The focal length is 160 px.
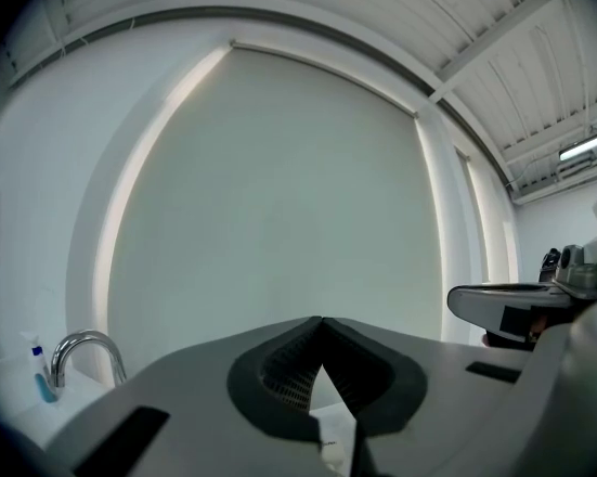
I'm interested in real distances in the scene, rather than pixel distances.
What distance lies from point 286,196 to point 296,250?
0.622ft

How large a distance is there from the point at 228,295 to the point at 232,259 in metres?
0.105

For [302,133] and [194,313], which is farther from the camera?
[302,133]

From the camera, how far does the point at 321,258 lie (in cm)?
54.6

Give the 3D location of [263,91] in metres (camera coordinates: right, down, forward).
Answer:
(-0.186, -0.705, 0.633)

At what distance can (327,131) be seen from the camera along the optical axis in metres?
0.676

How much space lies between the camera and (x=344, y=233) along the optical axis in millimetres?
589

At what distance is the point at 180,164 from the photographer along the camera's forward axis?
1.575 feet

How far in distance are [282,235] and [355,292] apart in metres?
0.334

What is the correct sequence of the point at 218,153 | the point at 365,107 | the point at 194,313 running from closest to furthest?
the point at 194,313 < the point at 218,153 < the point at 365,107

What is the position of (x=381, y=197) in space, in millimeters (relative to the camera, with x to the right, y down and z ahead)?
(383, -191, 684)

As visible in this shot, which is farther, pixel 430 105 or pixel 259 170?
pixel 430 105

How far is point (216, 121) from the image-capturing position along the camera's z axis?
542mm

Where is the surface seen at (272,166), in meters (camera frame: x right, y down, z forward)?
(-0.097, -0.260, 0.565)

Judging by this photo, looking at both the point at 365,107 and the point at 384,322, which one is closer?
the point at 384,322

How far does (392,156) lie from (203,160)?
3.046 ft

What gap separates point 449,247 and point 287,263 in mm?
957

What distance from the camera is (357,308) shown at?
1.792ft

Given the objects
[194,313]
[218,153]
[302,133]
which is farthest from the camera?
[302,133]

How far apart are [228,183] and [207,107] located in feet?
1.309

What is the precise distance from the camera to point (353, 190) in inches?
25.37

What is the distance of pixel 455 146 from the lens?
1182mm

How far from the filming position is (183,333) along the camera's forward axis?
390 millimetres
